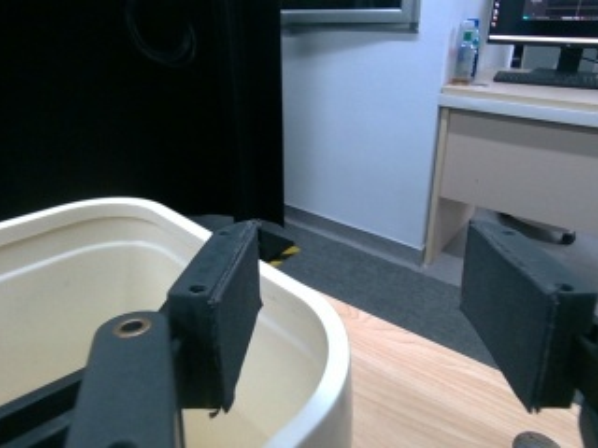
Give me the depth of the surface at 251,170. 172.0cm
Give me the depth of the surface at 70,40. 121.9cm
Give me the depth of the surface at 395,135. 153.0cm
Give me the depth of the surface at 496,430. 40.3cm
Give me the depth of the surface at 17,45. 113.2cm
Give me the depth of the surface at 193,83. 155.6cm
